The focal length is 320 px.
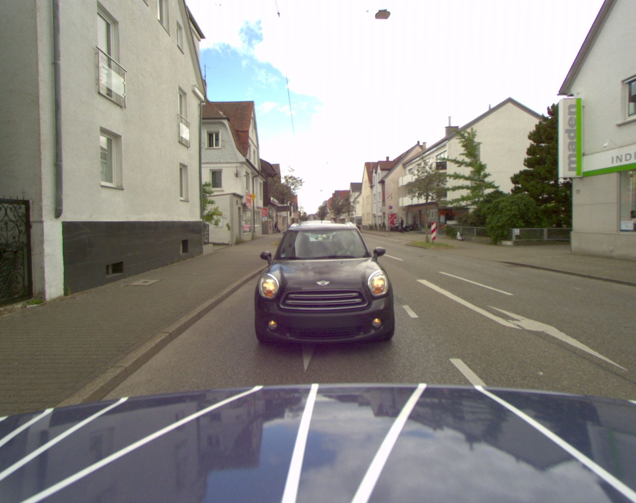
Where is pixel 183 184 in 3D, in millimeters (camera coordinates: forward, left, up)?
(12496, 5385, 2707)

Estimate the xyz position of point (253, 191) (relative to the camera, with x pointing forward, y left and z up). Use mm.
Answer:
(28061, 5818, 5412)

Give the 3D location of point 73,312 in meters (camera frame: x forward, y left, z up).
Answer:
(5.84, 4.43, -1.08)

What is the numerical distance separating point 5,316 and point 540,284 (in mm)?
11515

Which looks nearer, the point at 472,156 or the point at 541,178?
the point at 541,178

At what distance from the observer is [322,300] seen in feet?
11.5

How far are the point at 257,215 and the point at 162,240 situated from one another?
21.4 metres

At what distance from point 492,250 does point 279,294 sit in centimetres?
1572

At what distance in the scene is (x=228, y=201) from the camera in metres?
20.8

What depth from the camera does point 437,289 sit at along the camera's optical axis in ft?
25.3

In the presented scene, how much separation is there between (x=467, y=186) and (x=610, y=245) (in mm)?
15366

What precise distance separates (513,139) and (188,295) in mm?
33042

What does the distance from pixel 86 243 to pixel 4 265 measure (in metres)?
1.67

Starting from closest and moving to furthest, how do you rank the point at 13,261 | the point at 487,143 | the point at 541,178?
the point at 13,261 < the point at 541,178 < the point at 487,143

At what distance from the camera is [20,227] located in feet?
18.3

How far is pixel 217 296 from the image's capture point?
7115 millimetres

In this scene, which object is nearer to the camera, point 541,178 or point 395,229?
point 541,178

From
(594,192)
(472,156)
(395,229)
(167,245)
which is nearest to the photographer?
(167,245)

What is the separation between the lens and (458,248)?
17.6 metres

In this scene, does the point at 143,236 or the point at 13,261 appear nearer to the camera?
the point at 13,261

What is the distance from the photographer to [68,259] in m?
6.40

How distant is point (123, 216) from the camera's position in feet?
27.1

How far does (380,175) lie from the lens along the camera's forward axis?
48.5 metres
